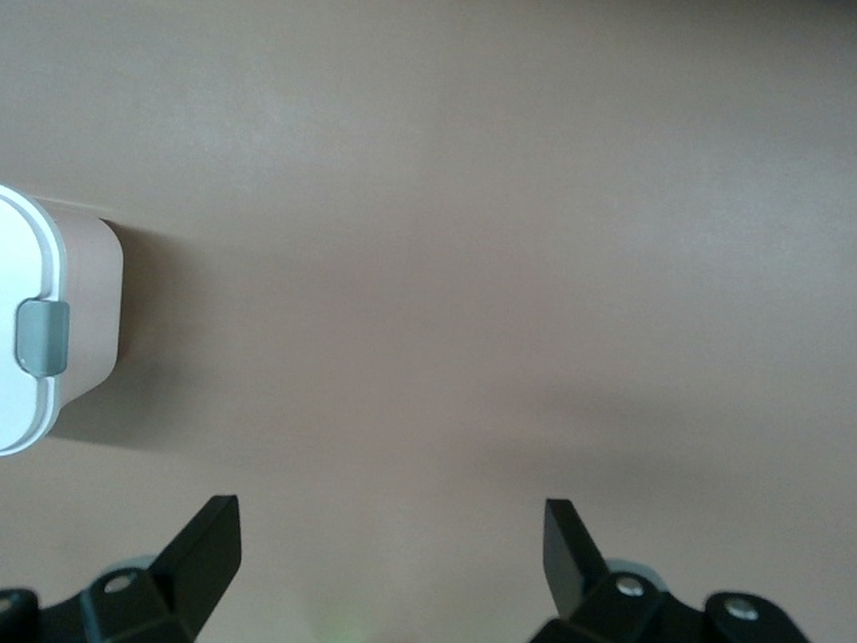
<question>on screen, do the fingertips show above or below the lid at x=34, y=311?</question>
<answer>below</answer>
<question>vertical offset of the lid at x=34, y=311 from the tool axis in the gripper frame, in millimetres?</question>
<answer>39 millimetres up</answer>
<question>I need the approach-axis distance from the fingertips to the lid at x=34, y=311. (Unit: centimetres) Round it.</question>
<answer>27 centimetres</answer>
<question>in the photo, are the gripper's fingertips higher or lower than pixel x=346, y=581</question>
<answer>higher</answer>
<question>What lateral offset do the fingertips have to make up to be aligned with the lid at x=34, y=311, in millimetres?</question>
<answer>316 millimetres left</answer>
